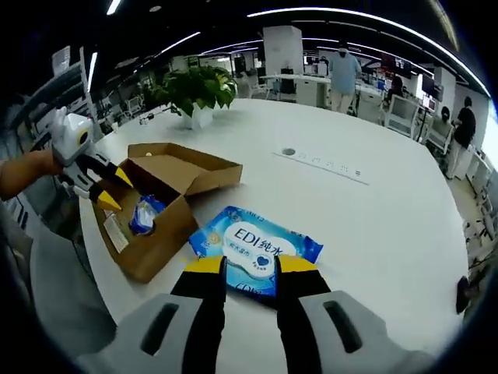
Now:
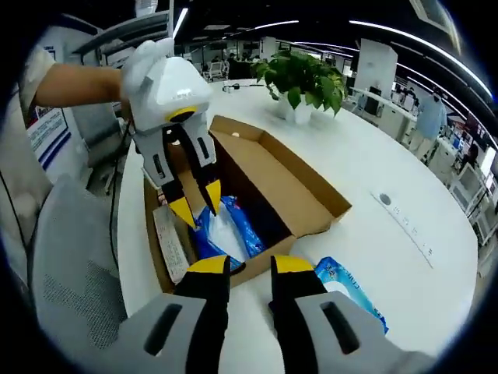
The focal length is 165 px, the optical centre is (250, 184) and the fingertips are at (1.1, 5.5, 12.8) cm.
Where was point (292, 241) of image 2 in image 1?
[183, 199]
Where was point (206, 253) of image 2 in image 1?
[139, 232]
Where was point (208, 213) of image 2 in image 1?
[137, 211]
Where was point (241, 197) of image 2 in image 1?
[158, 194]
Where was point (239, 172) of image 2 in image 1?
[152, 178]
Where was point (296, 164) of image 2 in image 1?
[193, 155]
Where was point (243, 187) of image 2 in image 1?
[155, 185]
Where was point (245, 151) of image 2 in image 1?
[156, 163]
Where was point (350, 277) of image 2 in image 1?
[253, 214]
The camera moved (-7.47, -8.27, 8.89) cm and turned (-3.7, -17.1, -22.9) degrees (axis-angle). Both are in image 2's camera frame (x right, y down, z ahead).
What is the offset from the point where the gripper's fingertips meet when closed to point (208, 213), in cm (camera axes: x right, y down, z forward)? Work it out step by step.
In image 1: (137, 211)
Lens distortion: too large to triangulate
Depth by eye ≈ 23.4 cm
Right of the camera ≈ -6.2 cm
Down from the camera ≈ 4.4 cm
From the fingertips = (right, down, depth) - fingertips = (-6.2, 4.4, 23.4) - (1.1, 5.5, 12.8) = (-7.3, -1.1, 10.6) cm
If I closed now, would that point be between the fingertips? no
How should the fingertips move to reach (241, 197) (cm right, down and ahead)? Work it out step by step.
In image 1: (158, 194)
Lens distortion: too large to triangulate
Depth by eye ≈ 26.8 cm
Right of the camera = (x - centre x) × depth / focal length = (241 - 250) × 26.8 / 165 = -1.5 cm
Down from the camera = (y - centre y) × depth / focal length = (197 - 184) × 26.8 / 165 = 2.1 cm
From the fingertips = (right, down, depth) - fingertips = (-1.5, 2.1, 26.8) - (1.1, 5.5, 12.8) = (-2.6, -3.4, 14.0) cm
If I closed now, would that point be between the fingertips? no
